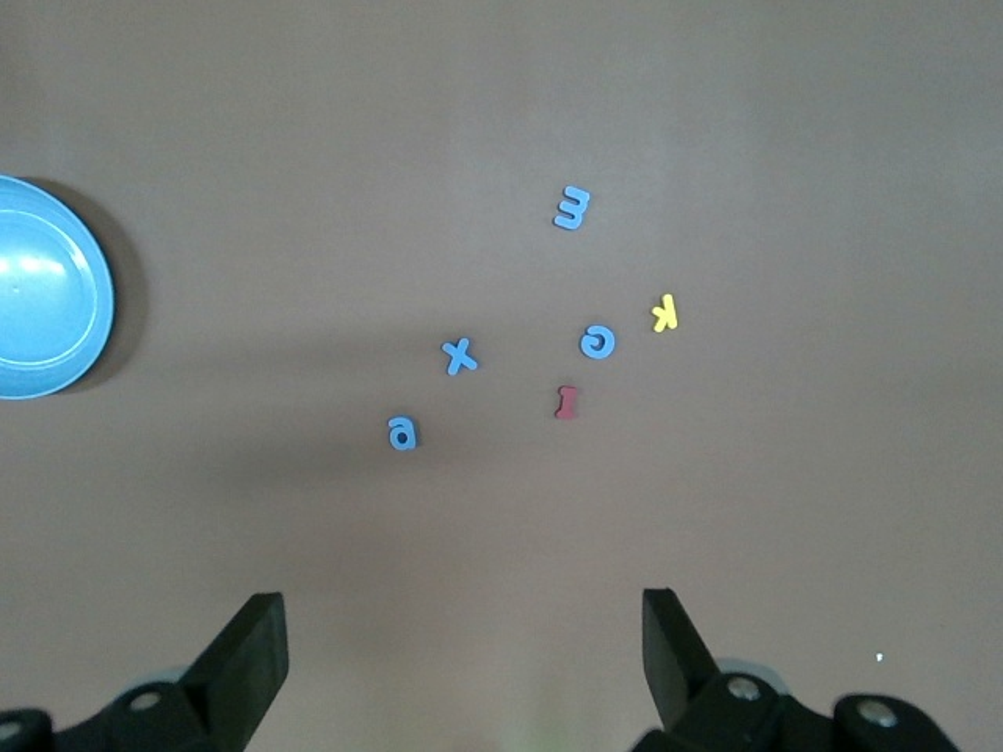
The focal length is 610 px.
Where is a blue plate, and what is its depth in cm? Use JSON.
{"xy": [57, 298], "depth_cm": 55.2}
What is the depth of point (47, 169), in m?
0.536
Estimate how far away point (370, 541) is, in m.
0.614
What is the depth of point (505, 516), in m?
0.614
